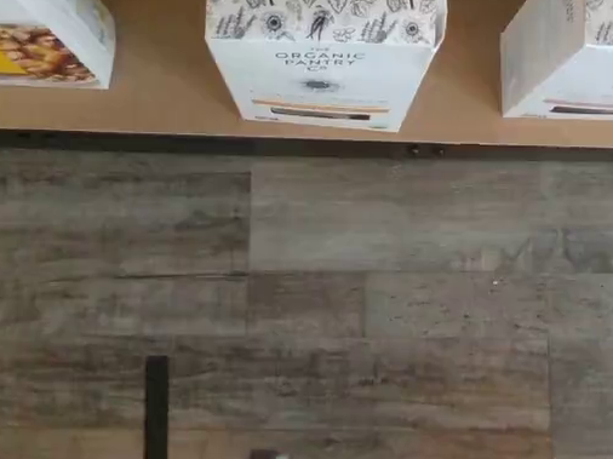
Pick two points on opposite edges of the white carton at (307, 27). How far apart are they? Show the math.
Real span ≈ 12.3 cm
Opposite edges: (206, 19), (443, 38)
Span in pixels = √((443 − 206)² + (38 − 19)²) = 238 px
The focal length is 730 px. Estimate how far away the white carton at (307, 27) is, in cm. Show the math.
Distance from the camera = focal length × real span ÷ span in pixels = 730 × 12.3 ÷ 238 = 37.7 cm
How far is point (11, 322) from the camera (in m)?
0.601
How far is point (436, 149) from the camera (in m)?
0.575
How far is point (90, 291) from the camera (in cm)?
60.6
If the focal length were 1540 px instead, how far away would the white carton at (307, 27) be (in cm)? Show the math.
Distance from the camera = focal length × real span ÷ span in pixels = 1540 × 12.3 ÷ 238 = 79.6 cm
